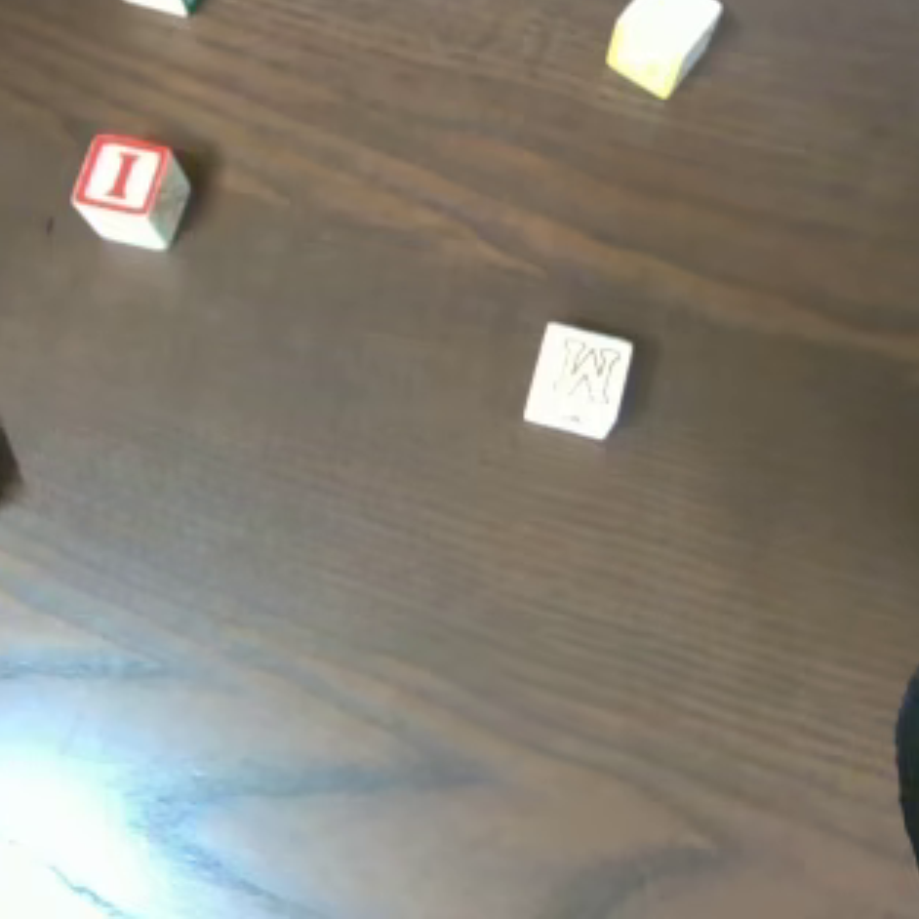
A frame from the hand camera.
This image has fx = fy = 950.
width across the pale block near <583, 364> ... 30 millimeters
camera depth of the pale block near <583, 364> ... 326 millimeters
